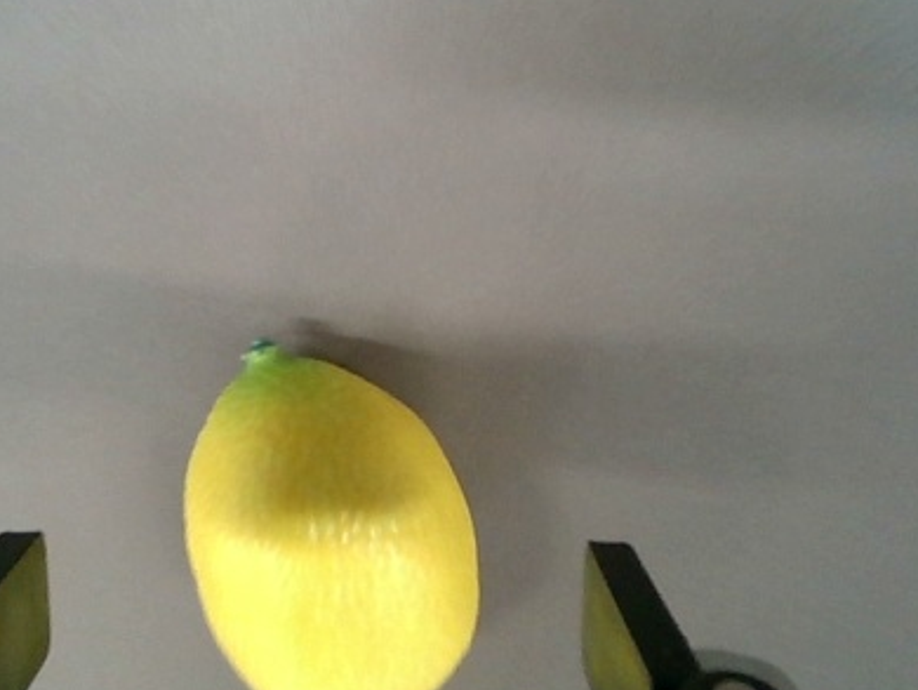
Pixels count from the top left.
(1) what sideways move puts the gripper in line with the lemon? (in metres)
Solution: right 0.002
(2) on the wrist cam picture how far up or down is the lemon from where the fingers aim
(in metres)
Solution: up 0.003
